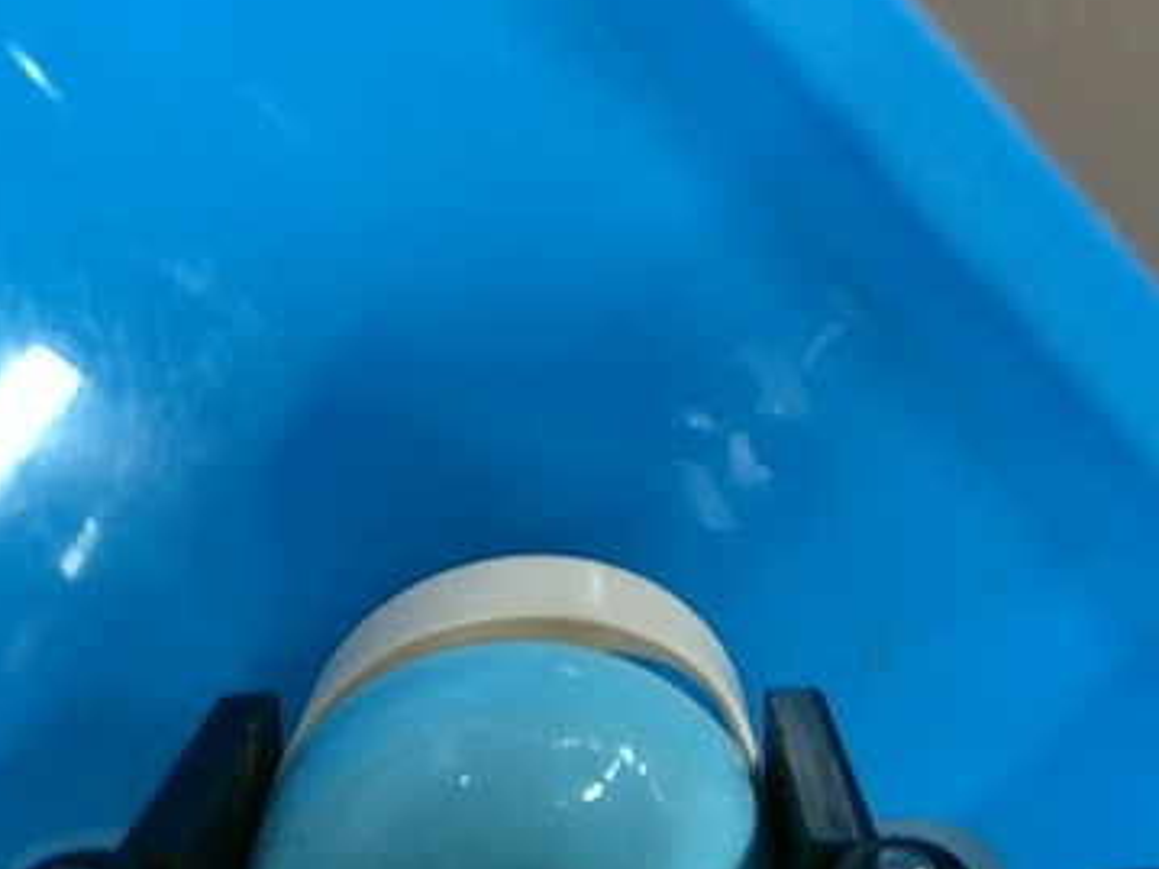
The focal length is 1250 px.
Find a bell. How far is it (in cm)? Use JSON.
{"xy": [498, 815], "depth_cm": 12.3}
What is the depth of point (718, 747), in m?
0.135
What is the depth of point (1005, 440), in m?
0.170
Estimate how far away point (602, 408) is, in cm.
16.9
